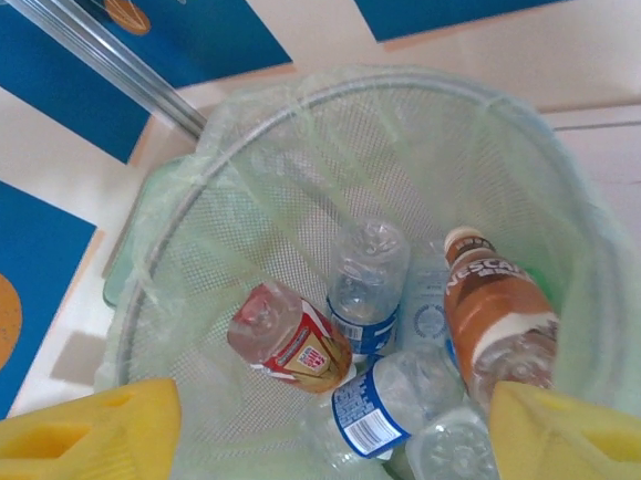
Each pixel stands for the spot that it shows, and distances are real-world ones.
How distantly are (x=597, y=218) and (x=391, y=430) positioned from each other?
203 millimetres

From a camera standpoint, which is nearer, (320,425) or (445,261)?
(320,425)

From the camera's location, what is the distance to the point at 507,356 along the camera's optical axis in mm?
194

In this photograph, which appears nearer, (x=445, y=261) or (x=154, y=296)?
(x=154, y=296)

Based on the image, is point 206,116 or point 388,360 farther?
point 206,116

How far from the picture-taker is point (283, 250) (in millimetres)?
355

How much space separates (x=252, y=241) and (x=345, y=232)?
8.0 cm

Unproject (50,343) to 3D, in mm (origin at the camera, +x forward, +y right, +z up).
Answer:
(616, -383, -147)

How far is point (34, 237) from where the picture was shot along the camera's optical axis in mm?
593

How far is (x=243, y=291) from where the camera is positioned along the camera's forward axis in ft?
1.097

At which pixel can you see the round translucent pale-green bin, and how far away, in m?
[597, 259], 0.144 m

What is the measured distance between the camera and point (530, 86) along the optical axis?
0.486 metres

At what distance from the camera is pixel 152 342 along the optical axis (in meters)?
0.271

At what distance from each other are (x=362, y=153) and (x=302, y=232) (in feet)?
0.301

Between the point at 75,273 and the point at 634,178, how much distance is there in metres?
0.712

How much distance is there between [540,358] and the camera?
0.185 m

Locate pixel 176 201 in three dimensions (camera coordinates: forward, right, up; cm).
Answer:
(28.9, -9.5, 2.5)

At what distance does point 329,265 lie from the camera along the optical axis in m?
0.386
